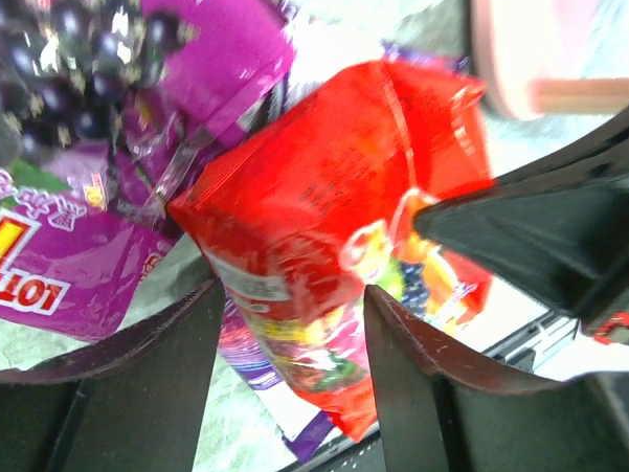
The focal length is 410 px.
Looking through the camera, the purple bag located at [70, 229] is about 13.9 cm away.
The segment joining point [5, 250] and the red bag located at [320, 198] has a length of 10.3 cm.
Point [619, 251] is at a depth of 15.9 cm.
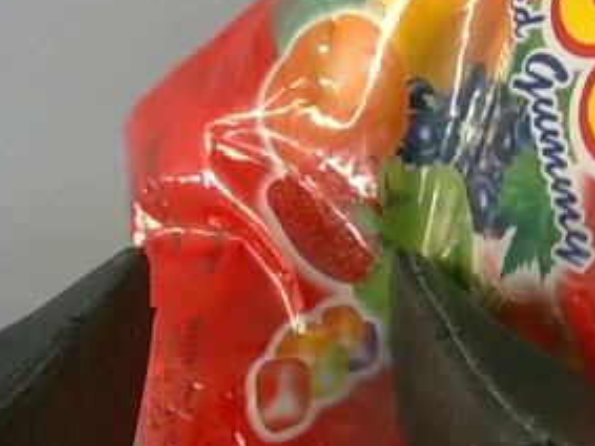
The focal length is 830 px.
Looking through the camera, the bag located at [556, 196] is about 12.2 cm away.
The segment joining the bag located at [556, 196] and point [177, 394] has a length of 8.7 cm.
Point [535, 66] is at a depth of 12.8 cm.
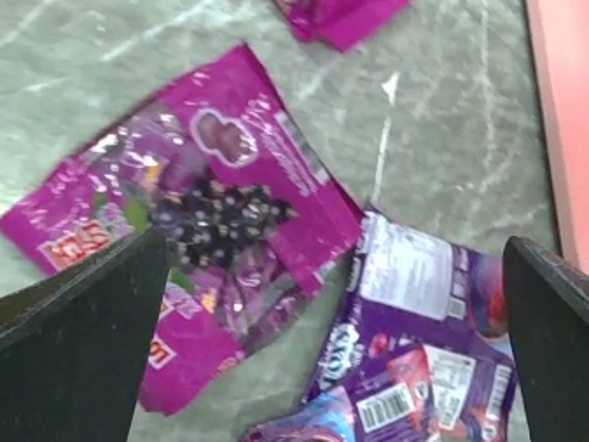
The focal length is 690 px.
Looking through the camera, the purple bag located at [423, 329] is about 44.1 cm away.
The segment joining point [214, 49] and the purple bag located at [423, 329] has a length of 22.4 cm.
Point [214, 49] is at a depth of 43.5 cm.
